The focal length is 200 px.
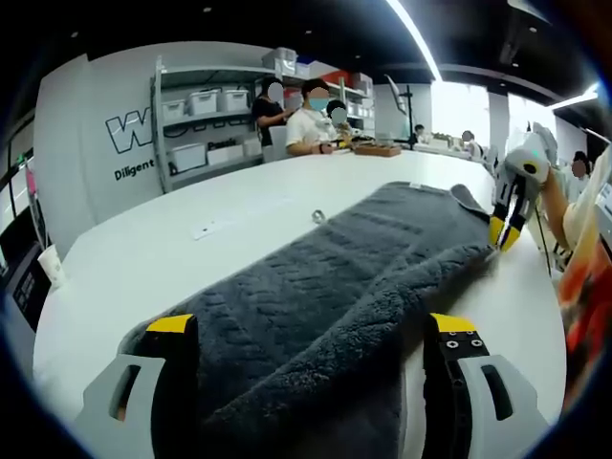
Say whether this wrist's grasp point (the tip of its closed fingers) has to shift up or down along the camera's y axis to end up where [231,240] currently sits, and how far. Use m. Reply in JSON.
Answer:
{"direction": "up", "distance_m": 0.032}

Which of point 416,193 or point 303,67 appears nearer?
point 416,193

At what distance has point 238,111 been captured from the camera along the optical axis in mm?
1881

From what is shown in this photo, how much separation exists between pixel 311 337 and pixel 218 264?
0.554 ft

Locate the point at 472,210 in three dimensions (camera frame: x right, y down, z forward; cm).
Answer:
(36.7, -4.1, 34.7)

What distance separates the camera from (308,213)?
15.28 inches

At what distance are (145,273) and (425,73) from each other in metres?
6.183

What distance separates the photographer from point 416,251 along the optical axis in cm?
24.3

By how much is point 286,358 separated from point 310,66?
4.674 metres

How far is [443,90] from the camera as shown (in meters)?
3.473

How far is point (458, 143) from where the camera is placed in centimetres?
281.3

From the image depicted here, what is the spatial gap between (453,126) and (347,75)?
3029 mm

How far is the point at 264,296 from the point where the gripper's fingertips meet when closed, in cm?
8.2

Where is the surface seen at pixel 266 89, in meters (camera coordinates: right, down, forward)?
(-0.475, -1.508, 1.781)

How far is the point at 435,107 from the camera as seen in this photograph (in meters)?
3.857

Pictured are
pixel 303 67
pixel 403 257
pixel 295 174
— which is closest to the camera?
pixel 403 257

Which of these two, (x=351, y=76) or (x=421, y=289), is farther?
(x=351, y=76)

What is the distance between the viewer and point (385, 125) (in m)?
4.742

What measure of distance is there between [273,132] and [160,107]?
1176 millimetres

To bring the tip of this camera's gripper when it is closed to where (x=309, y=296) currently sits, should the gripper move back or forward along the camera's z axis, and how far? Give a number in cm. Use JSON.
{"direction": "forward", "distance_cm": 6.6}

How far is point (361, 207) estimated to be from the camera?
39.2 cm

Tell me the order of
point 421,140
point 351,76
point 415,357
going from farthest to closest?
point 351,76
point 421,140
point 415,357

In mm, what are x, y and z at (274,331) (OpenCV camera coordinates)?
(-30, 86, 153)

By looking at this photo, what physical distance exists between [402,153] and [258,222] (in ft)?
4.691

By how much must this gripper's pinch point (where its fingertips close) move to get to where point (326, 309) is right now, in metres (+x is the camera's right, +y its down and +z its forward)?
(0.017, 0.023, 0.049)

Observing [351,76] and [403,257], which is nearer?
[403,257]

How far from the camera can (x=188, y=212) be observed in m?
0.459
